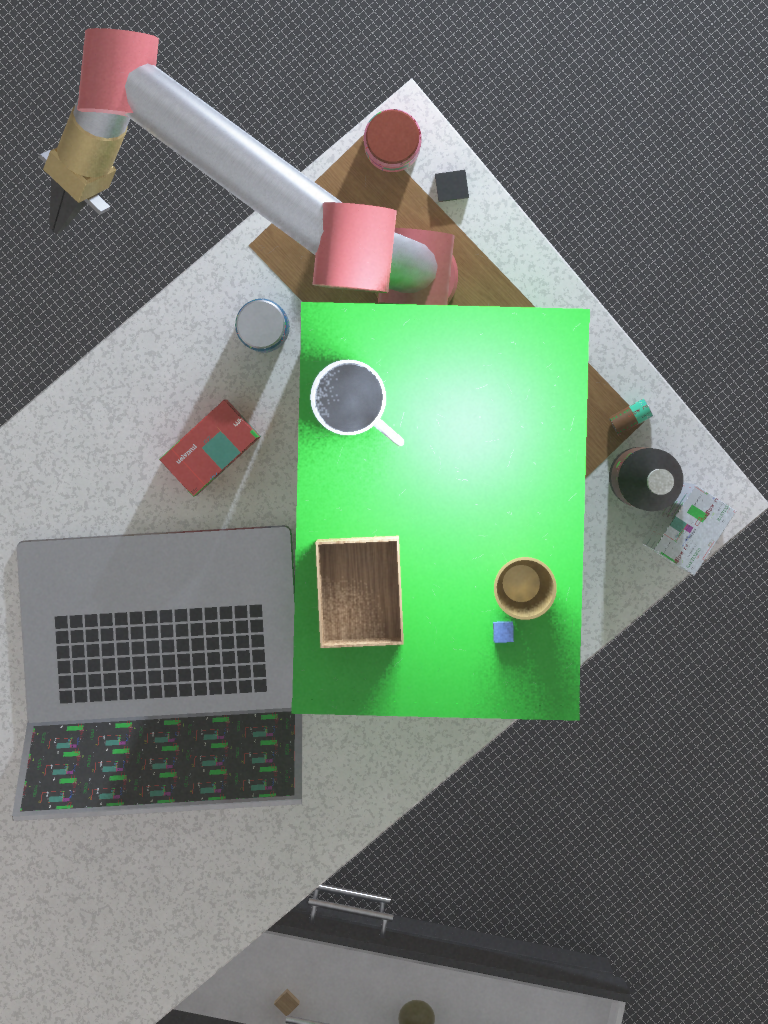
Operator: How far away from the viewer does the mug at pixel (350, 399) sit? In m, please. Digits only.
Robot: 3.12
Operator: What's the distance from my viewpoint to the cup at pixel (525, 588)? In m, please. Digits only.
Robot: 3.13
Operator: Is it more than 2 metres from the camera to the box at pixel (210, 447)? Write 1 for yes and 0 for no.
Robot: 1
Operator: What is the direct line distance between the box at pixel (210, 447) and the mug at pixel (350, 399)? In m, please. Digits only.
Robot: 0.51
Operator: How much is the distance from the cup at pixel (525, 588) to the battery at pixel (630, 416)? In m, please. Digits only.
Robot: 0.57
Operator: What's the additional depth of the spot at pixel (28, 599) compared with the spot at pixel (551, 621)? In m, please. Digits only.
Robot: 0.53
